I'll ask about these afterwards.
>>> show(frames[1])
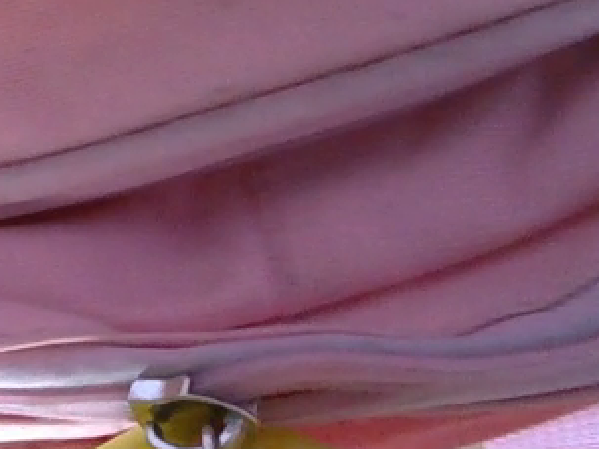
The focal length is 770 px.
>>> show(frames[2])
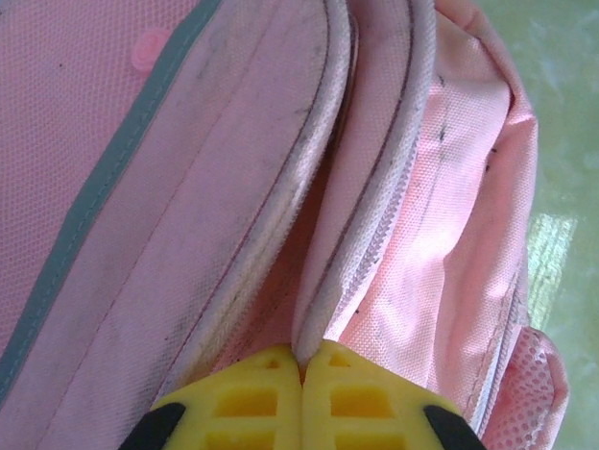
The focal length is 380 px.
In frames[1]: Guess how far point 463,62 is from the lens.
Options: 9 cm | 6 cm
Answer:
9 cm
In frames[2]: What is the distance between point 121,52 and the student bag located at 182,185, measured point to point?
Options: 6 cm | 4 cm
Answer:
6 cm
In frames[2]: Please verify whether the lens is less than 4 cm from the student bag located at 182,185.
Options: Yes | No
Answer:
No
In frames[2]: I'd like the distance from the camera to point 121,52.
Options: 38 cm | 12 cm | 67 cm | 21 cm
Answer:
12 cm
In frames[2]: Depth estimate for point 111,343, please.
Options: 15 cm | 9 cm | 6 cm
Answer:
9 cm
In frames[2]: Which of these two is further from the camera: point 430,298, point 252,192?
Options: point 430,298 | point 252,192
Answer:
point 430,298
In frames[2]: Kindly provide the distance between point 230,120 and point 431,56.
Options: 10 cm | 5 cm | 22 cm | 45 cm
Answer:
5 cm
